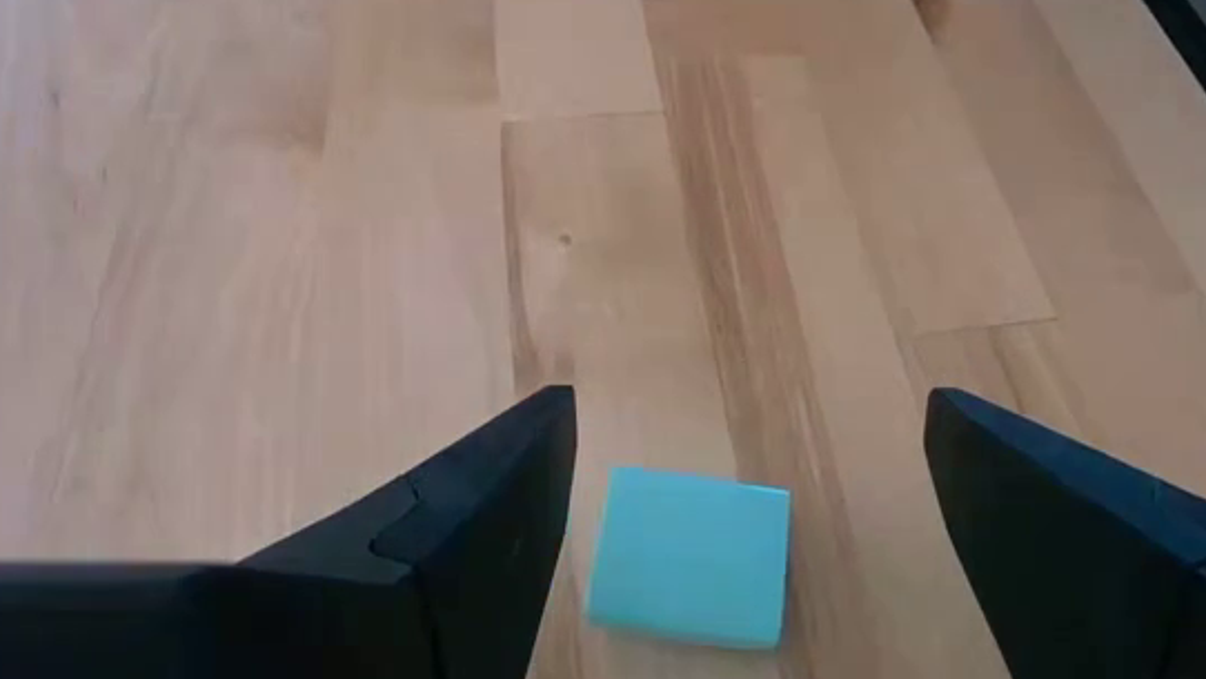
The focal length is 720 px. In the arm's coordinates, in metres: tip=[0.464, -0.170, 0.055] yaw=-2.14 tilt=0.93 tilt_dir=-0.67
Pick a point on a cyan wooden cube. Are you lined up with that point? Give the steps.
Cyan wooden cube: at (684, 553)
Where the gripper would land if lowered straight down: (714, 506)
Offset right in the picture: about -0.006 m
Offset up in the picture: about -0.009 m
Picture right, in the arm's axes = (cos(yaw), sin(yaw)) = (cos(-2.14), sin(-2.14)) = (-0.539, -0.842)
Picture up, in the arm's axes = (-sin(yaw), cos(yaw)) = (0.842, -0.539)
Move = offset right * picture right + offset up * picture up = -0.006 * (-0.539, -0.842) + (-0.009) * (0.842, -0.539) = (-0.004, 0.010) m
New position = tip + move = (0.464, -0.170) + (-0.004, 0.010) = (0.460, -0.160) m
Length of the move = sqrt((-0.004)^2 + 0.010^2) = 0.011 m
Lined up (within 0.02 m)? 0.011 < 0.02, so yes
